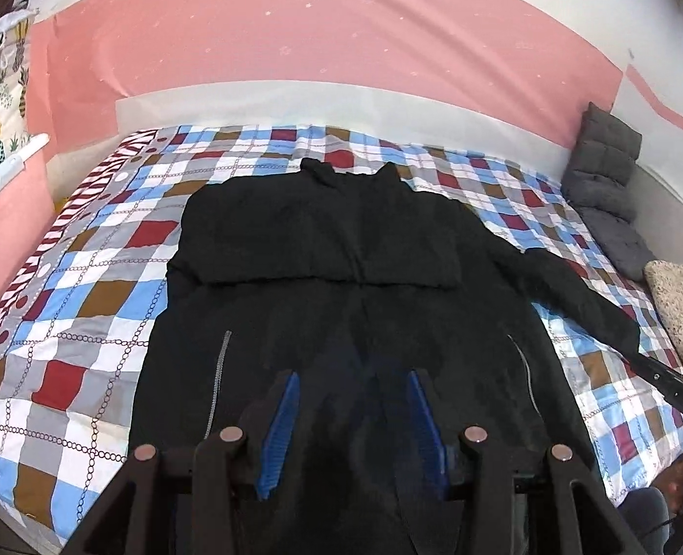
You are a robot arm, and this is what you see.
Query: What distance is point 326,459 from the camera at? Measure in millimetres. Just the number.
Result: 213
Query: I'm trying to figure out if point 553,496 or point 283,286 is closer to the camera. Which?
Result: point 553,496
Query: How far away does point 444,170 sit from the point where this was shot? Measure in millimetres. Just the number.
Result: 784
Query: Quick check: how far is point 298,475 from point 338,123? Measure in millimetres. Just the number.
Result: 860
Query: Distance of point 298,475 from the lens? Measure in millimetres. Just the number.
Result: 199
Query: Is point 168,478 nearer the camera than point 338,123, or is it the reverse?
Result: point 168,478
